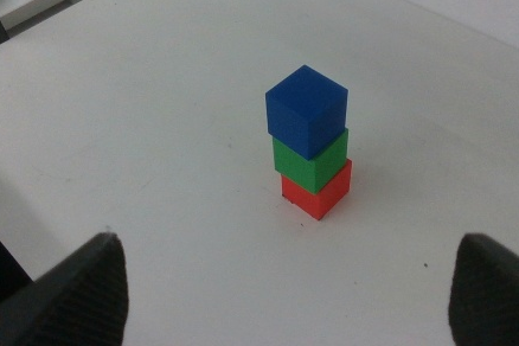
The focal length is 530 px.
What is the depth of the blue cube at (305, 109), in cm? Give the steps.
Actual span ≈ 7.1 cm
Endpoints: (273, 87), (339, 133)
Span in pixels = √((339 − 273)² + (133 − 87)²) = 80 px
Distance from the camera = focal length × actual span ÷ span in pixels = 530 × 7.1 ÷ 80 = 47.0 cm
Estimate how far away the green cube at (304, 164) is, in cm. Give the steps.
Actual span ≈ 6.8 cm
Endpoints: (275, 168), (345, 159)
Span in pixels = √((345 − 275)² + (168 − 159)²) = 71 px
Distance from the camera = focal length × actual span ÷ span in pixels = 530 × 6.8 ÷ 71 = 50.8 cm
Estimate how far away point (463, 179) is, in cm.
56.3
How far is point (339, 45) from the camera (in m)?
0.720
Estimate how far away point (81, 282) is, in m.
0.093
